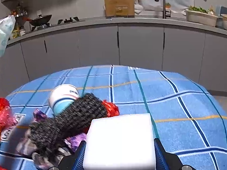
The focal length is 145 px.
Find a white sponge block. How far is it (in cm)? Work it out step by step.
Pixel: (120, 142)
Edge pixels: (84, 149), (154, 145)
Span in the image = √((154 - 84)² + (149 - 145)²) = 70 px
Real span ≈ 5.4 cm
Distance from the camera = focal length × real span / span in the image = 145 × 5.4 / 70 = 11.2 cm
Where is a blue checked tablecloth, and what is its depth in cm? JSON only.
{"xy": [179, 105], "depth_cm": 29.6}
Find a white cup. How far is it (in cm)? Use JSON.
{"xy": [63, 96], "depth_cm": 25.8}
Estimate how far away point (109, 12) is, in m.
1.500
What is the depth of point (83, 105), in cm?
20.0
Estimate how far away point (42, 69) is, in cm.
156.7
